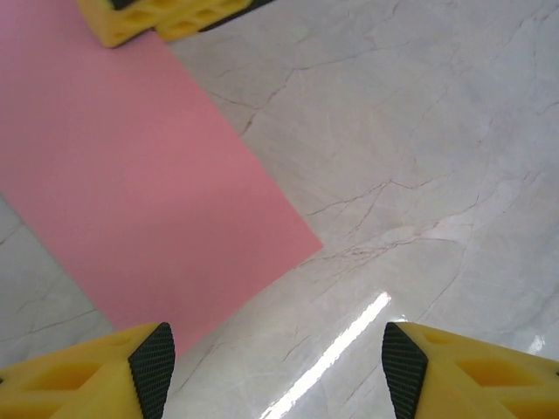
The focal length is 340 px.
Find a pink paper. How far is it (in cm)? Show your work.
Pixel: (127, 172)
Edge pixels: (31, 225), (202, 91)
Span in pixels = sqrt((202 - 31)**2 + (225 - 91)**2) = 217 px
Physical span ~ 10.3 cm
Depth = focal length * physical span / span in pixels = 340 * 10.3 / 217 = 16.1 cm
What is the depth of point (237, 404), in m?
0.157
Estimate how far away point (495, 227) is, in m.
0.217
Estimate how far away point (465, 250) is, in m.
0.208
